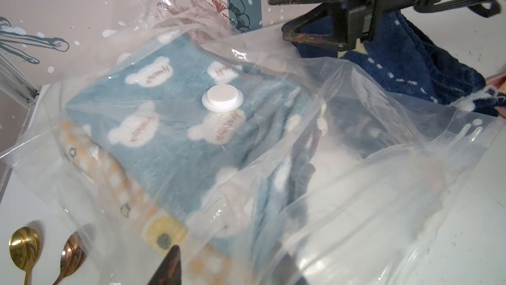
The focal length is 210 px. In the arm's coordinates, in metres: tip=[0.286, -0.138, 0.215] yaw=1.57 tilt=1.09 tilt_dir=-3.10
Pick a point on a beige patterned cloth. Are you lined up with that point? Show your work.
Beige patterned cloth: pixel (109, 177)
Where the gripper would land, going straight down: (239, 276)
Offset right in the image ≈ -0.151 m
Offset up in the image ≈ 0.093 m
Image right, in the arm's axes = (cos(yaw), sin(yaw)) = (cos(1.57), sin(1.57)) = (0.001, 1.000)
Image up, in the arm's axes = (-sin(yaw), cos(yaw)) = (-1.000, 0.001)
Move = offset right * image right + offset up * image up = -0.151 * (0.001, 1.000) + 0.093 * (-1.000, 0.001) = (-0.093, -0.151) m
Target = tip + move = (0.286, -0.138) + (-0.093, -0.151) = (0.193, -0.289) m
Length of the move = sqrt((-0.093)^2 + (-0.151)^2) = 0.177 m
Lined up (within 0.02 m)? 0.177 >= 0.02, so no
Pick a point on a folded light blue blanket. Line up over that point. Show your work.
Folded light blue blanket: pixel (185, 132)
Where the gripper would land, going straight down: (239, 276)
Offset right in the image ≈ -0.057 m
Offset up in the image ≈ 0.138 m
Image right, in the arm's axes = (cos(yaw), sin(yaw)) = (cos(1.57), sin(1.57)) = (0.001, 1.000)
Image up, in the arm's axes = (-sin(yaw), cos(yaw)) = (-1.000, 0.001)
Move = offset right * image right + offset up * image up = -0.057 * (0.001, 1.000) + 0.138 * (-1.000, 0.001) = (-0.138, -0.057) m
Target = tip + move = (0.286, -0.138) + (-0.138, -0.057) = (0.148, -0.195) m
Length of the move = sqrt((-0.138)^2 + (-0.057)^2) = 0.149 m
Lined up already (within 0.02 m)? 0.149 >= 0.02, so no
